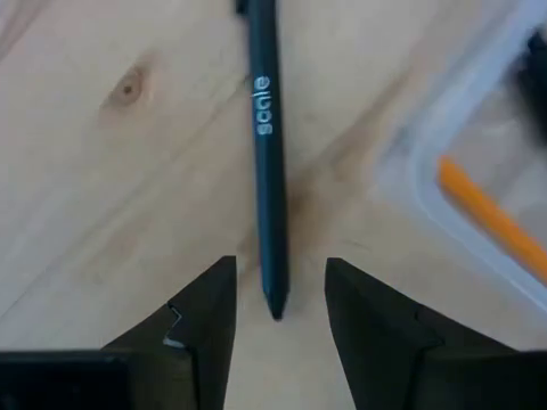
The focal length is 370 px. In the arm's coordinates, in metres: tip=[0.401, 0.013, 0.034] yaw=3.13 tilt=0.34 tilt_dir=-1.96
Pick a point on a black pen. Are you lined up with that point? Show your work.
Black pen: at (264, 160)
Going straight down, the gripper lands at: (270, 262)
Offset right in the image ≈ -0.002 m
Offset up in the image ≈ 0.035 m
Image right, in the arm's axes = (cos(yaw), sin(yaw)) = (cos(3.13), sin(3.13)) = (-1.000, 0.012)
Image up, in the arm's axes = (-sin(yaw), cos(yaw)) = (-0.012, -1.000)
Move = offset right × image right + offset up × image up = -0.002 × (-1.000, 0.012) + 0.035 × (-0.012, -1.000) = (0.002, -0.035) m
New position = tip + move = (0.401, 0.013) + (0.002, -0.035) = (0.403, -0.022) m
Length of the move = √(0.002² + (-0.035)²) = 0.035 m
Lined up (within 0.02 m)? 0.035 ≥ 0.02, so no
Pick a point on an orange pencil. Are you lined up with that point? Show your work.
Orange pencil: at (512, 246)
Going straight down, the gripper lands at: (270, 262)
Offset right in the image ≈ 0.097 m
Offset up in the image ≈ 0.003 m
Image right, in the arm's axes = (cos(yaw), sin(yaw)) = (cos(3.13), sin(3.13)) = (-1.000, 0.012)
Image up, in the arm's axes = (-sin(yaw), cos(yaw)) = (-0.012, -1.000)
Move = offset right × image right + offset up × image up = 0.097 × (-1.000, 0.012) + 0.003 × (-0.012, -1.000) = (-0.097, -0.002) m
New position = tip + move = (0.401, 0.013) + (-0.097, -0.002) = (0.304, 0.011) m
Length of the move = √((-0.097)² + (-0.002)²) = 0.097 m
Lined up (within 0.02 m)? 0.097 ≥ 0.02, so no
